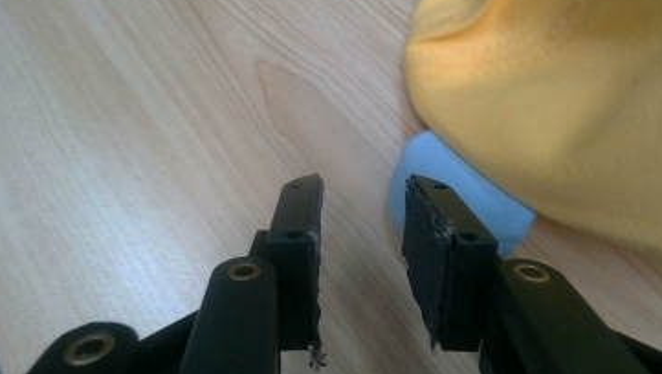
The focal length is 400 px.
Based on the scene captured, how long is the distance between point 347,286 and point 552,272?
67 millimetres

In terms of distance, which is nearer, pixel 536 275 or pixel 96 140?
pixel 536 275

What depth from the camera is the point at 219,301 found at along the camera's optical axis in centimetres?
6.3

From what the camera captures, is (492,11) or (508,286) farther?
(492,11)

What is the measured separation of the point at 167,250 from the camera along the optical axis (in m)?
0.132

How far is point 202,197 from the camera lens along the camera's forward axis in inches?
5.48

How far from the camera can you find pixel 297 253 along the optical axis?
0.074 m

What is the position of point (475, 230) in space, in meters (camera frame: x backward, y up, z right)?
(-0.077, -0.008, 0.028)

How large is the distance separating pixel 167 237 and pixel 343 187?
0.062 metres

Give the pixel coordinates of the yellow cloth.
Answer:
[578,90]

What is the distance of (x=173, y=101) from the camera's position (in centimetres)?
15.5

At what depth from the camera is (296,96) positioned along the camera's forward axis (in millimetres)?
155

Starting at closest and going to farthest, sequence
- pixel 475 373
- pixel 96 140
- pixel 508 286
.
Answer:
pixel 508 286
pixel 475 373
pixel 96 140

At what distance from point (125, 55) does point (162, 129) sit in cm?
4.2

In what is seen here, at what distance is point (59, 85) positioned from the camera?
160mm

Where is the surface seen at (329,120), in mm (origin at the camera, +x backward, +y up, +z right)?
(-151, 25, -1)

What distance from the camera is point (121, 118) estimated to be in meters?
0.153

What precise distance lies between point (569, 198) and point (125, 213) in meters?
0.148
